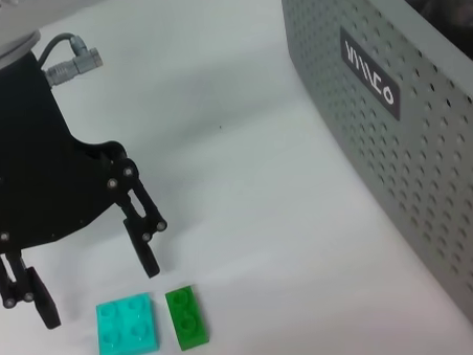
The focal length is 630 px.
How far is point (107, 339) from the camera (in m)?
0.348
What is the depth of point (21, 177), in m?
0.286
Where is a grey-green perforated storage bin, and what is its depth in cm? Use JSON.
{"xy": [402, 116], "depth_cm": 28.6}
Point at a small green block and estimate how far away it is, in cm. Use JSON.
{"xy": [183, 308], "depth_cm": 34.9}
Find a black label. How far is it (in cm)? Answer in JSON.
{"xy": [375, 78], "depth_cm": 29.9}
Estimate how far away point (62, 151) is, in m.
0.286
